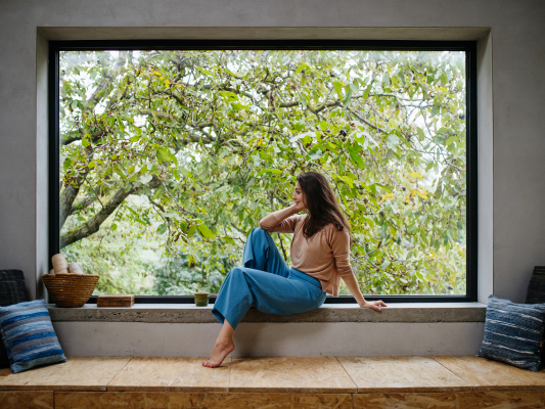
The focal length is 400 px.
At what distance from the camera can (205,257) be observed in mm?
2710

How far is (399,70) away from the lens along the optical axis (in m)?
2.73

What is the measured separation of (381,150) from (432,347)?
132 centimetres

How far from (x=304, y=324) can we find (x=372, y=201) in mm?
942

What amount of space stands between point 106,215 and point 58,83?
98 cm

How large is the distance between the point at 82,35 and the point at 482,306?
3180mm

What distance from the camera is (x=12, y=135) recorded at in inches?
98.3

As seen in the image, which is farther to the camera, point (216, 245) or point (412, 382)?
point (216, 245)

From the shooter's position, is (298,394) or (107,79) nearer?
(298,394)

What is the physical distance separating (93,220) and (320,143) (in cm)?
162

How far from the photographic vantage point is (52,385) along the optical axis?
1986mm

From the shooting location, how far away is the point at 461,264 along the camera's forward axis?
2.77 meters

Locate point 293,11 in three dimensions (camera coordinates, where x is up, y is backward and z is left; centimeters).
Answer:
(124, -255, -14)

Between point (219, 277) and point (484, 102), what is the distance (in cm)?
215

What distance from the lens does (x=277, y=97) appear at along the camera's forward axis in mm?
2742

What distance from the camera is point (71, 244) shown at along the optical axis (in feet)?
8.87

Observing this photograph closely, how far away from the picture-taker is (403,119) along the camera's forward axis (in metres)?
2.73

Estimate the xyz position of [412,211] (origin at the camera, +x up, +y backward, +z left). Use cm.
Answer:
(-5, -273, -96)

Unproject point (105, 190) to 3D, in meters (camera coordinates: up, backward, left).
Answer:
(0.09, -2.69, 1.14)

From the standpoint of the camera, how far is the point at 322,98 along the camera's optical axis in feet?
9.06

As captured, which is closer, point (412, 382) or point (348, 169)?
point (412, 382)
